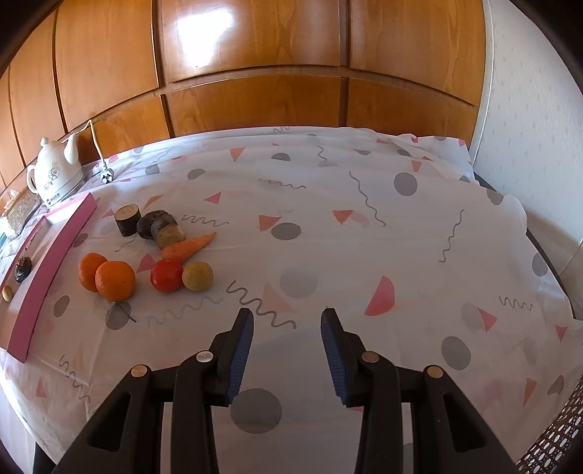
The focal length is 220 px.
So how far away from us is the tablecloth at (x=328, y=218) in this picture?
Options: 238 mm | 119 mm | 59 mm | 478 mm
238 mm
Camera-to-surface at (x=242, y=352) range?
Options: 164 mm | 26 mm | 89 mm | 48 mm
89 mm
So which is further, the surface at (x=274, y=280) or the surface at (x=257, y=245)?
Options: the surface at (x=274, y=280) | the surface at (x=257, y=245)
the surface at (x=257, y=245)
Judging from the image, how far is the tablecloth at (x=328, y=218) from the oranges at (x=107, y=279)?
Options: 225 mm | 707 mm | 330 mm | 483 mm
225 mm
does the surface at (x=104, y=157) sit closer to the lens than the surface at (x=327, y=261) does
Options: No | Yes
No
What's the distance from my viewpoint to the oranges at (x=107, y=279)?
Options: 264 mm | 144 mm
144 mm
